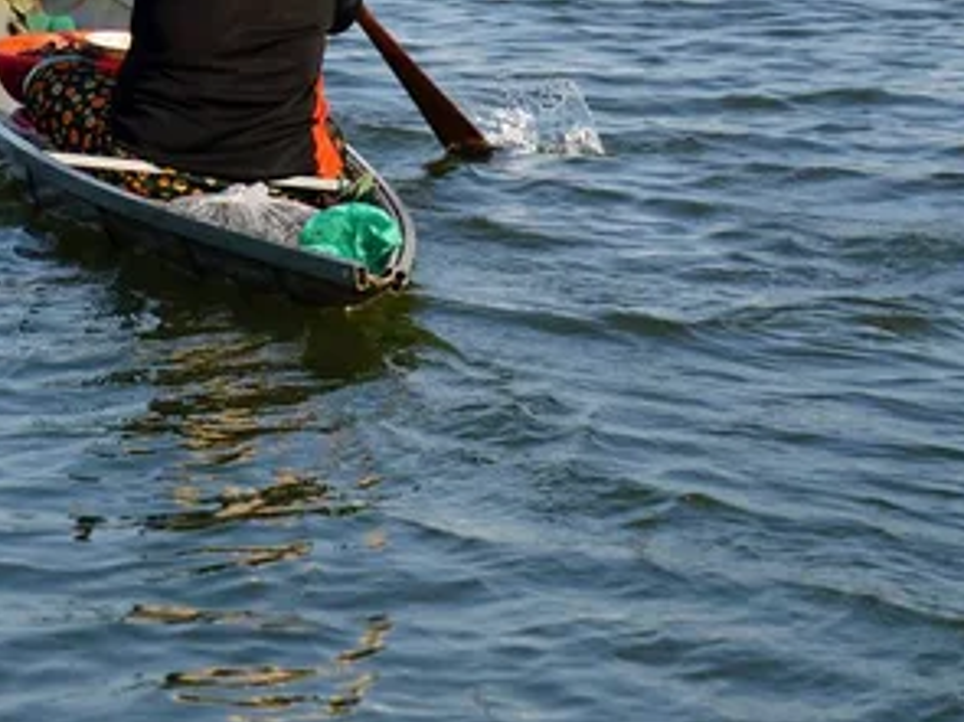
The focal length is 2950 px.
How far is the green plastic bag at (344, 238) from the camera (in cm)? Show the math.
Opposite edges: (307, 219), (400, 252)
Real size: about 31.6 cm
Apparent size = sqrt((400 - 307)^2 + (252 - 219)^2) = 99 px
Depth = focal length * real size / apparent size = 2950 * 31.6 / 99 = 941.6 cm
